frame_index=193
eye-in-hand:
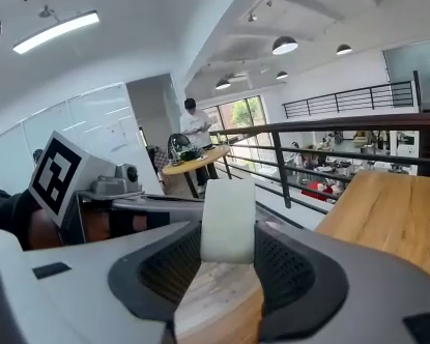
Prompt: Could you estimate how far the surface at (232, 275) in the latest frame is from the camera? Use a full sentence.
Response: The distance between the camera and the surface at (232, 275) in the latest frame comes out to 1.19 metres.

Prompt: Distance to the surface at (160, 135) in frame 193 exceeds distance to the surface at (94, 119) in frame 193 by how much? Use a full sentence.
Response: The camera's distance to the surface at (160, 135) in frame 193 is greater than its distance to the surface at (94, 119) in frame 193 by 2.57 metres.

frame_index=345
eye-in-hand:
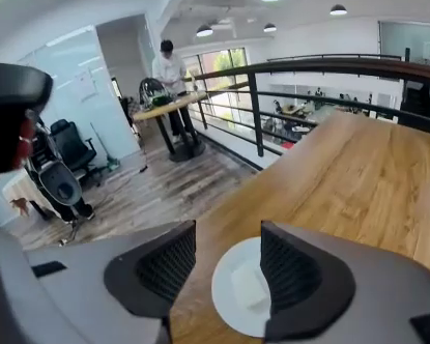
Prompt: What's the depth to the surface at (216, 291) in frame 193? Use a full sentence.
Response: The picture puts the surface at (216, 291) in frame 193 at a depth of 1.09 metres.

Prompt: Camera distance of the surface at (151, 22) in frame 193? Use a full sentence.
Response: In camera coordinates, the surface at (151, 22) in frame 193 has a depth of 2.08 metres.

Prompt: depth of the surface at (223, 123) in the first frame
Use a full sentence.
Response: The surface at (223, 123) in the first frame has a depth from the camera of 6.39 metres.

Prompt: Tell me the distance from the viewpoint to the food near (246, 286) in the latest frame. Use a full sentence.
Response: From where the picture was taken, the food near (246, 286) in the latest frame is about 0.21 metres away.

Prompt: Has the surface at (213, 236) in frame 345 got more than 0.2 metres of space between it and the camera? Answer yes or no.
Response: yes

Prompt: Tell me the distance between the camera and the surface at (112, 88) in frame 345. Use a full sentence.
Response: The range from the camera to the surface at (112, 88) in frame 345 is 2.16 metres.

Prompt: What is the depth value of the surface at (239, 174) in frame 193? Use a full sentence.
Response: From where the picture was taken, the surface at (239, 174) in frame 193 is about 2.66 metres away.

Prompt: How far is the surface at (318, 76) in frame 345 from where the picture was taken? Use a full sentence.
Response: From where the picture was taken, the surface at (318, 76) in frame 345 is about 4.72 metres away.

